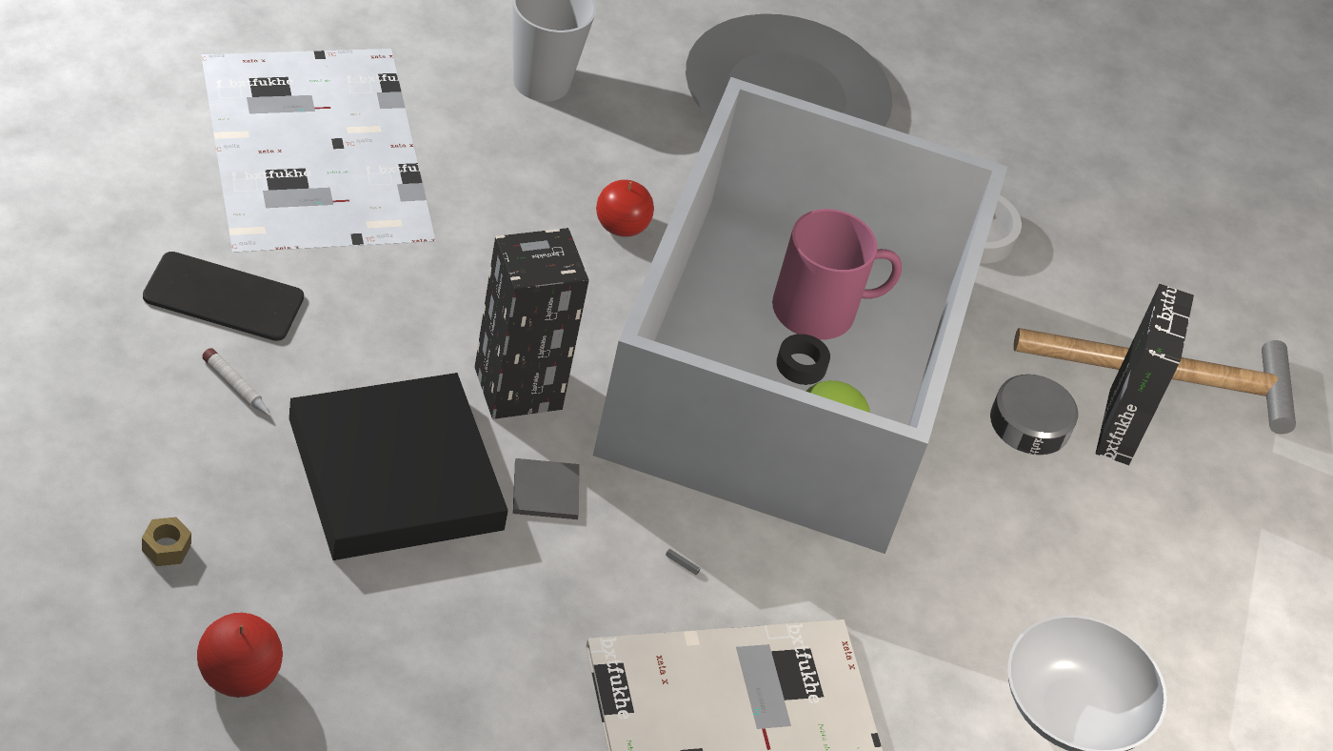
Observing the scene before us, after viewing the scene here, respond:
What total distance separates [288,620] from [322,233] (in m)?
0.486

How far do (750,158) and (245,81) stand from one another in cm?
55.9

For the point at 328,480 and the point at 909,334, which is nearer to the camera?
the point at 328,480

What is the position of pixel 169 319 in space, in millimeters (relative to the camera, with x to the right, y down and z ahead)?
(-491, -55, 2366)

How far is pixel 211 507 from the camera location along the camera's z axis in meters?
2.226

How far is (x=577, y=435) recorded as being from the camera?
7.728 ft

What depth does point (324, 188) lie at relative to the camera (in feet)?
8.262

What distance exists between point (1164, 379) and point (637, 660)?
60.1 cm

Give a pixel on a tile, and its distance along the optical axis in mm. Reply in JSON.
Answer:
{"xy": [546, 489], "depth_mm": 2295}

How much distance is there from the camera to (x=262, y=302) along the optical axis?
2390mm

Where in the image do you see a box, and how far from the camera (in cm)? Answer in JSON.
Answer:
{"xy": [530, 322], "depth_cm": 225.4}

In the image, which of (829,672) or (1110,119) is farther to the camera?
(1110,119)

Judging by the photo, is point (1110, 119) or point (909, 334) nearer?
point (909, 334)

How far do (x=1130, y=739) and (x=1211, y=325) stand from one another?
58.4 centimetres

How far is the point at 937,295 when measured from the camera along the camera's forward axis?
2.560 metres

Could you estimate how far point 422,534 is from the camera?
7.295 feet

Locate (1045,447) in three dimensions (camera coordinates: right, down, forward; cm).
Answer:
(38.4, 7.3, 242.5)

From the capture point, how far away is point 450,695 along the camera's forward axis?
2135 mm

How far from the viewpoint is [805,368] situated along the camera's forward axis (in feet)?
7.984
